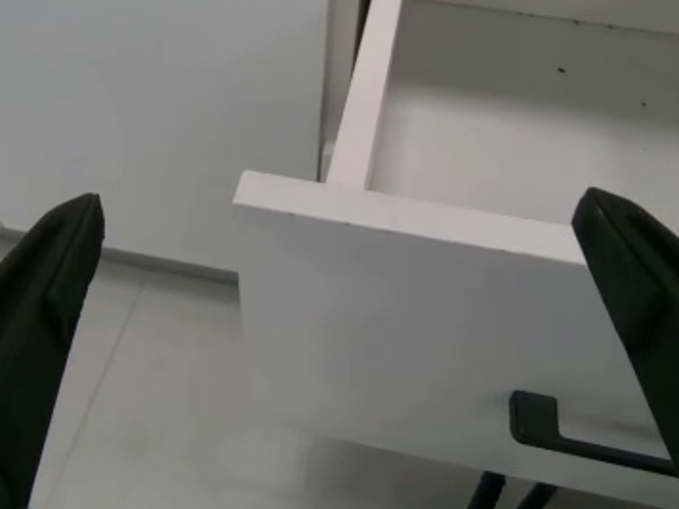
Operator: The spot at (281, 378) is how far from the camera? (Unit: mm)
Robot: 323 millimetres.
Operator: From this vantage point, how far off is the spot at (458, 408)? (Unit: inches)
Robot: 13.0 inches.
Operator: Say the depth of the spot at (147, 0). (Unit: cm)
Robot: 44.2 centimetres.
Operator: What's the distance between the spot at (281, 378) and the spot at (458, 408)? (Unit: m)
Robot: 0.094 metres.
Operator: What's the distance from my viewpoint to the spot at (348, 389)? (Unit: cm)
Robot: 32.7 centimetres.
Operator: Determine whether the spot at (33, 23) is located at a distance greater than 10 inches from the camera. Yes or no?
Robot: Yes.
